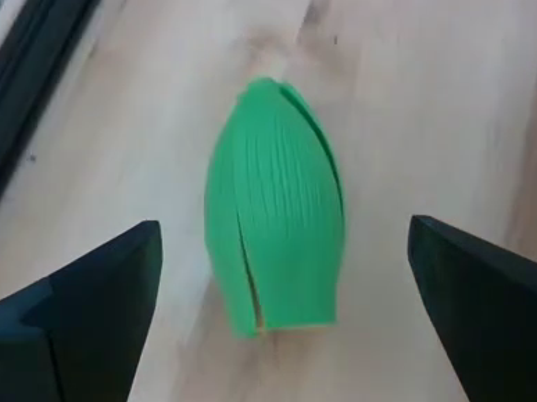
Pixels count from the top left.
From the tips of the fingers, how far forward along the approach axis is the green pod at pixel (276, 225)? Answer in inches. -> 1.1
